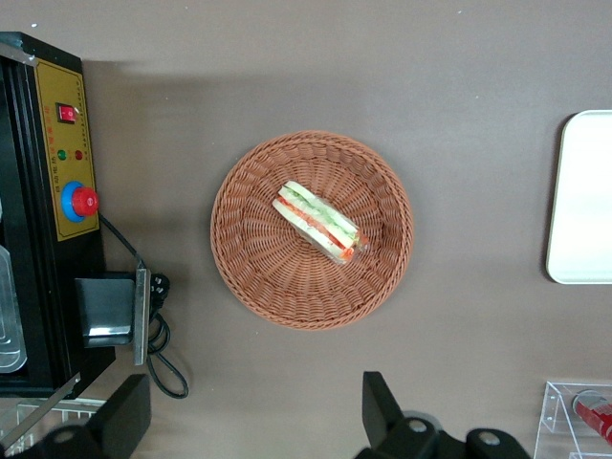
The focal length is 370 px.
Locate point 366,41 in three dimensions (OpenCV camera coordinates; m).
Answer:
(0.084, -0.280, 0.537)

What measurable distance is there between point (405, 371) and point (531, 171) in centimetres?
37.7

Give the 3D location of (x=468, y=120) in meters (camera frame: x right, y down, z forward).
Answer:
(0.239, -0.170, 0.553)

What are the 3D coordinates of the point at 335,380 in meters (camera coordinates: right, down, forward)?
(0.045, 0.249, 0.632)

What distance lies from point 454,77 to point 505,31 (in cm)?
9.3

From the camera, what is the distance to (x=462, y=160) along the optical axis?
1.847 feet

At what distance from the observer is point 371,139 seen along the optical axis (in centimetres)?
56.1

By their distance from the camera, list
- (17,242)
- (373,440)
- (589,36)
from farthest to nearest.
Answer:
(589,36), (17,242), (373,440)

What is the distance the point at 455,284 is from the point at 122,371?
585 mm

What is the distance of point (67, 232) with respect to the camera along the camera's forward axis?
50.3 centimetres

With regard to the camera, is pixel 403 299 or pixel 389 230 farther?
pixel 403 299

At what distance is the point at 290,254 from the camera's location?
0.583 meters

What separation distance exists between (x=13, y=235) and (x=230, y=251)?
26.8cm

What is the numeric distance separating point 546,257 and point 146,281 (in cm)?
61.5

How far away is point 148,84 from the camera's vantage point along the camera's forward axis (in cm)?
55.5

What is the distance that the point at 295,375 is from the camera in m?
0.632

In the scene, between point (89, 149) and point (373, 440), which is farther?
point (89, 149)

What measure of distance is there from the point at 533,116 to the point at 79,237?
689 millimetres

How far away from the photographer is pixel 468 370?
0.623m

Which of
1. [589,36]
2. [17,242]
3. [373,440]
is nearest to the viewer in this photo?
[373,440]

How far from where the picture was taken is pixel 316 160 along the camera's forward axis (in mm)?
554

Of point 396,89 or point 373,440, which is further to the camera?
point 396,89

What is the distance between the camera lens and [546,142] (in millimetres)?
555
